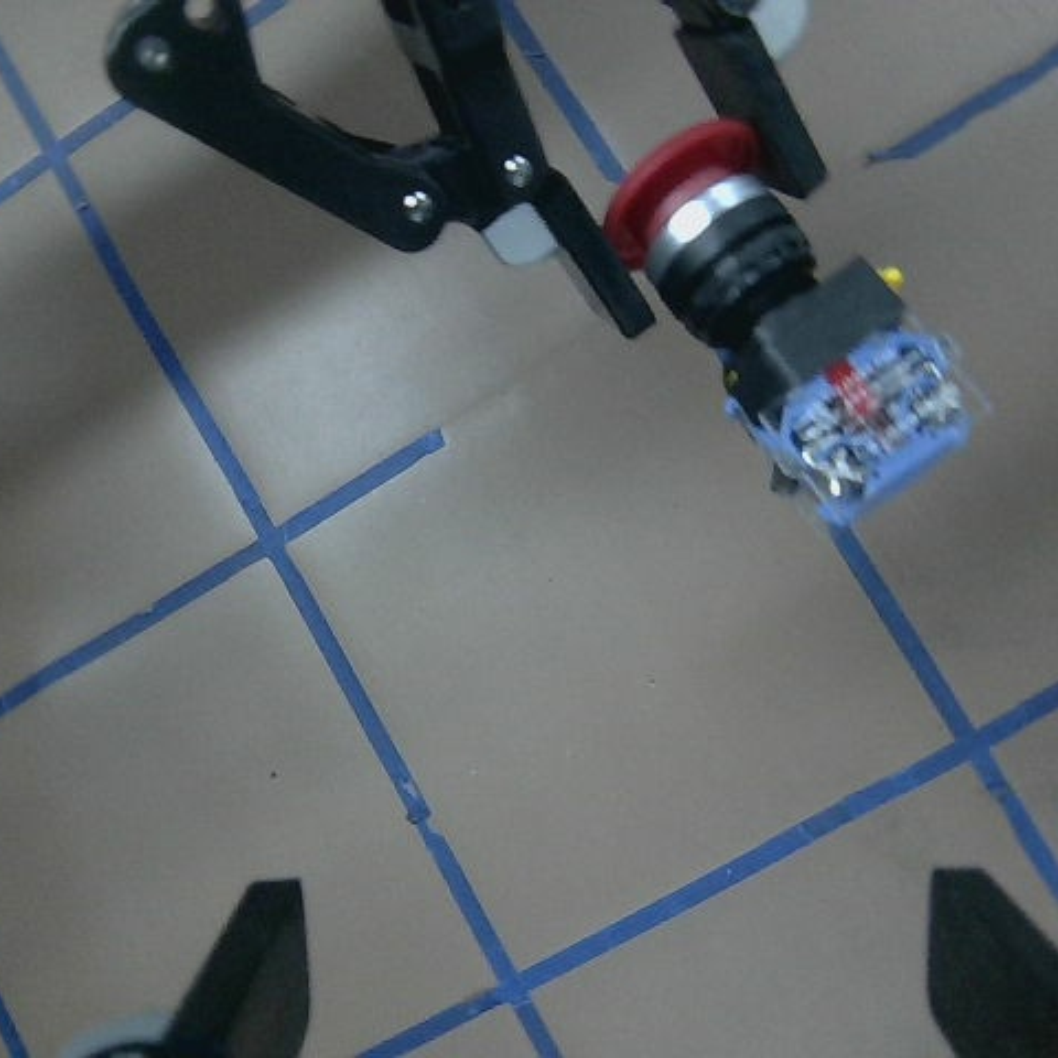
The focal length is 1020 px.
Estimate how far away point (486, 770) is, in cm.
48.9
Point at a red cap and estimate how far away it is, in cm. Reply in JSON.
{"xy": [710, 153], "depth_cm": 28.0}
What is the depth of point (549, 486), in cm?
48.9
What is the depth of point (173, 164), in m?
0.527
